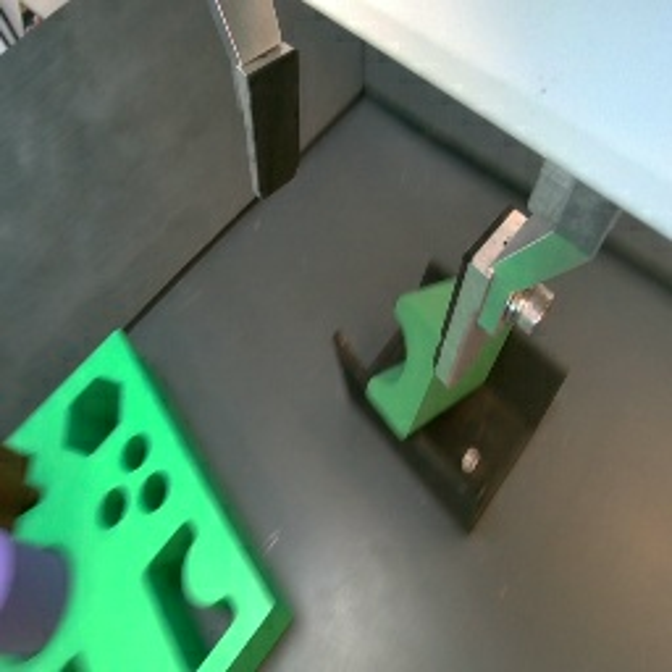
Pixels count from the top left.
Give the depth of pixel column 263, row 594 relative to the camera. Answer: I'd say 248 mm.
Give the depth of pixel column 274, row 271 relative to the camera. Answer: I'd say 416 mm.
Give the depth of pixel column 591, row 53 relative to the camera. Answer: I'd say 61 mm.
Give the depth of pixel column 287, row 523 relative to the camera. Answer: I'd say 313 mm.
Give the depth of pixel column 53, row 153 relative to the camera. Answer: I'd say 382 mm.
Give the depth of pixel column 510, row 303 relative to the camera. Answer: I'd say 103 mm.
In this picture, how far from the camera is pixel column 552, row 544? Answer: Estimated at 272 mm.
how far apart pixel column 274, row 271 and pixel column 53, row 153 Answer: 221 mm or so.
